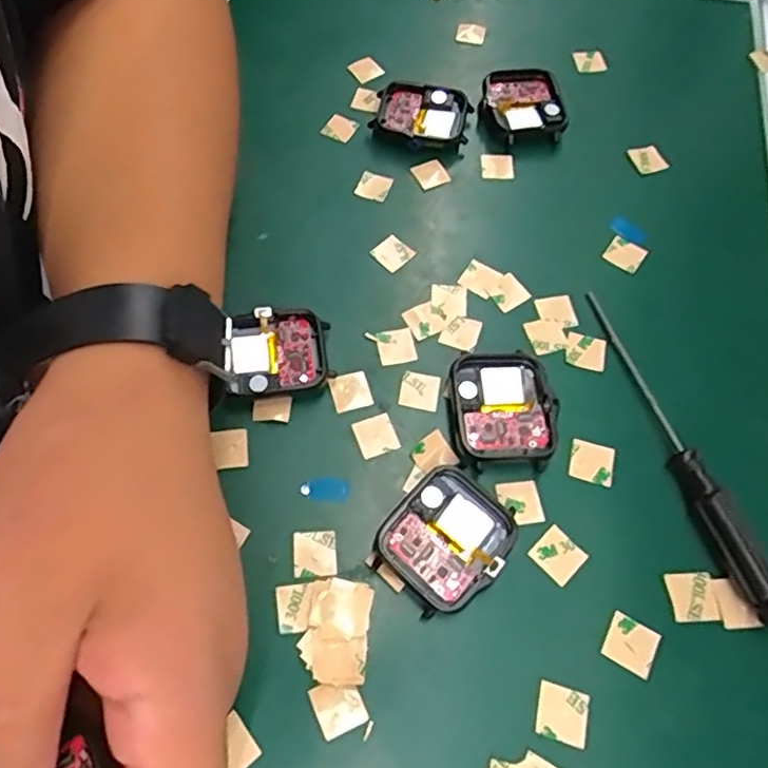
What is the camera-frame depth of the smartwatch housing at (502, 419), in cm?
24.7
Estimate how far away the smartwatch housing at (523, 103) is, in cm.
32.2
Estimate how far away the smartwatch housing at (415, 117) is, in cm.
32.2
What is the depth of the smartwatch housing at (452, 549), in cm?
22.5
